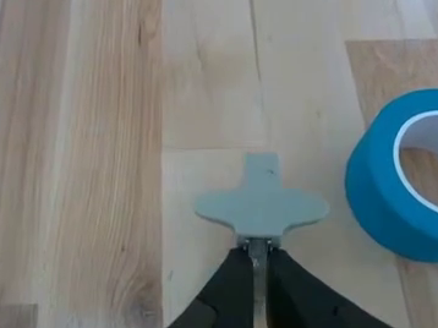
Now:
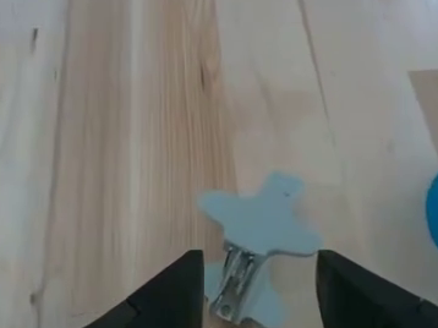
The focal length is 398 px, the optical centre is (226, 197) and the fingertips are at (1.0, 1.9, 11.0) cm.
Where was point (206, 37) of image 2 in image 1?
out of view
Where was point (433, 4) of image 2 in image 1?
out of view
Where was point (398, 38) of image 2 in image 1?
[340, 8]
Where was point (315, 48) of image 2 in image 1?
[256, 13]
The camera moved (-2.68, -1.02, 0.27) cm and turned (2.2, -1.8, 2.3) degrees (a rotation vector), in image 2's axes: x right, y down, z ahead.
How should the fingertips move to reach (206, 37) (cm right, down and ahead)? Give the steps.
Same point in image 1: out of view, so can't triangulate
Depth by eye ≈ 20.0 cm
Right of the camera = (x - centre x) * depth / focal length = (206 - 226) * 20.0 / 398 = -1.0 cm
Down from the camera = (y - centre y) * depth / focal length = (37 - 197) * 20.0 / 398 = -8.0 cm
Offset = (right, down, depth) - fingertips = (-1.0, -8.0, 20.0) - (1.0, 1.9, 11.0) = (-2.0, -9.9, 9.0) cm
Between the fingers? no
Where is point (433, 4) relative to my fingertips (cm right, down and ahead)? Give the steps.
Same point in image 1: out of view, so can't triangulate
Depth by eye ≈ 20.9 cm
Right of the camera ≈ 11.0 cm
Down from the camera ≈ -10.3 cm
Offset = (right, down, depth) - fingertips = (11.0, -10.3, 20.9) - (1.0, 1.9, 11.0) = (10.0, -12.2, 9.9) cm
Between the fingers? no
